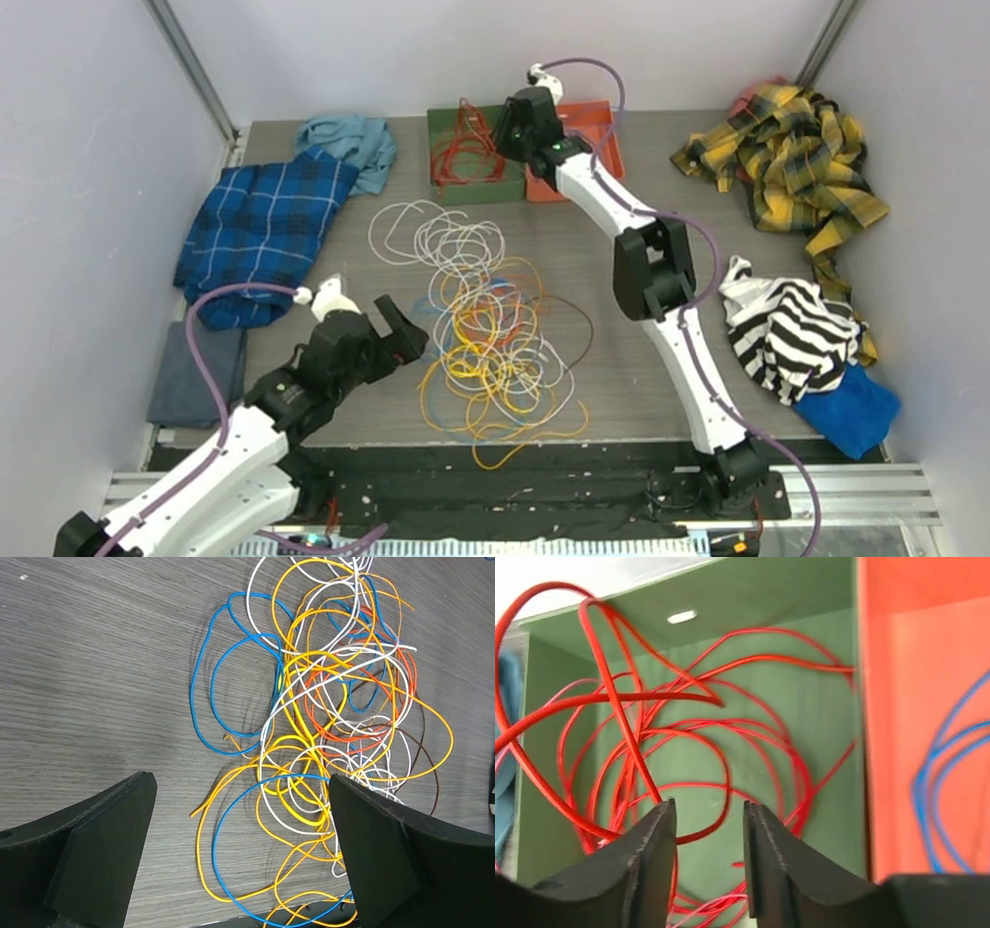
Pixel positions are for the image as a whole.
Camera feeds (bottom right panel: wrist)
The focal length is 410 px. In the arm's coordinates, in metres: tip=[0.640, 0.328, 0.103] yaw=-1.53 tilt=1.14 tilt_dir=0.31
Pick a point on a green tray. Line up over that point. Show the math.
Green tray: pixel (820, 670)
Going straight down, the gripper lands at: (779, 823)
Gap right in the picture ≈ 0.025 m
Gap up in the picture ≈ 0.076 m
Picture right, in the arm's axes = (cos(yaw), sin(yaw)) = (cos(-1.53), sin(-1.53)) = (0.041, -0.999)
Picture up, in the arm's axes = (-sin(yaw), cos(yaw)) = (0.999, 0.041)
Move = gap right × picture right + gap up × picture up = 0.025 × (0.041, -0.999) + 0.076 × (0.999, 0.041) = (0.077, -0.022) m
Goal = tip + move = (0.640, 0.328) + (0.077, -0.022) = (0.717, 0.306) m
Length of the move = √(0.077² + (-0.022)²) = 0.080 m
Lined up before the move (within 0.02 m)? 0.080 ≥ 0.02, so no
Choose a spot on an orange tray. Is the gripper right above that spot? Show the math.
Orange tray: pixel (947, 639)
Going straight down, the gripper lands at: (779, 823)
Gap right in the picture ≈ 0.082 m
Gap up in the picture ≈ 0.079 m
Picture right, in the arm's axes = (cos(yaw), sin(yaw)) = (cos(-1.53), sin(-1.53)) = (0.041, -0.999)
Picture up, in the arm's axes = (-sin(yaw), cos(yaw)) = (0.999, 0.041)
Move = gap right × picture right + gap up × picture up = 0.082 × (0.041, -0.999) + 0.079 × (0.999, 0.041) = (0.082, -0.079) m
Goal = tip + move = (0.640, 0.328) + (0.082, -0.079) = (0.722, 0.249) m
Length of the move = √(0.082² + (-0.079)²) = 0.114 m
Lined up (within 0.02 m)? 0.114 ≥ 0.02, so no
